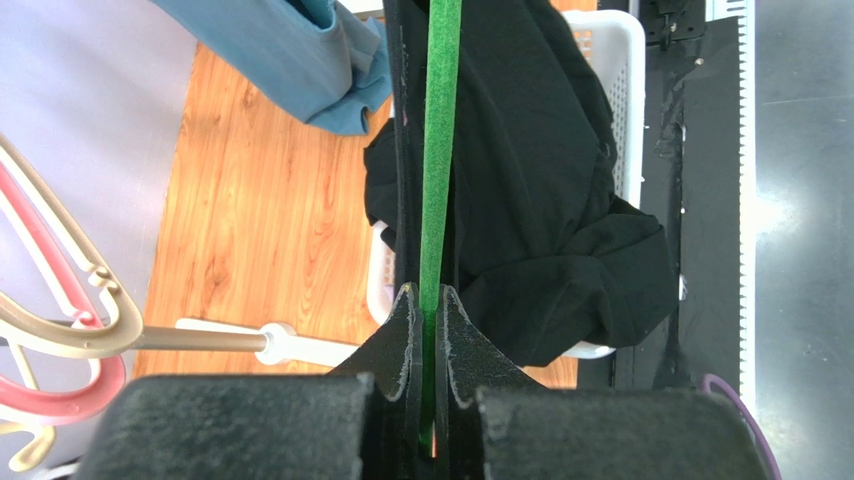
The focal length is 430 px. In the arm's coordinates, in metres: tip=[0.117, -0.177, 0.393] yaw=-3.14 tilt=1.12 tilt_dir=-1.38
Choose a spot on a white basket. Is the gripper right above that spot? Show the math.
White basket: pixel (619, 70)
Spot straight below the gripper: (532, 320)
Offset right in the picture ≈ 0.085 m
Offset up in the picture ≈ 0.261 m
Picture right, in the arm's axes = (cos(yaw), sin(yaw)) = (cos(-3.14), sin(-3.14)) = (-1.000, -0.002)
Picture up, in the arm's axes = (-sin(yaw), cos(yaw)) = (0.002, -1.000)
Move = offset right × picture right + offset up × picture up = 0.085 × (-1.000, -0.002) + 0.261 × (0.002, -1.000) = (-0.084, -0.261) m
New position = tip + move = (0.117, -0.177) + (-0.084, -0.261) = (0.033, -0.438) m
Length of the move = √((-0.084)² + (-0.261)²) = 0.274 m
Lined up (within 0.02 m)? 0.274 ≥ 0.02, so no
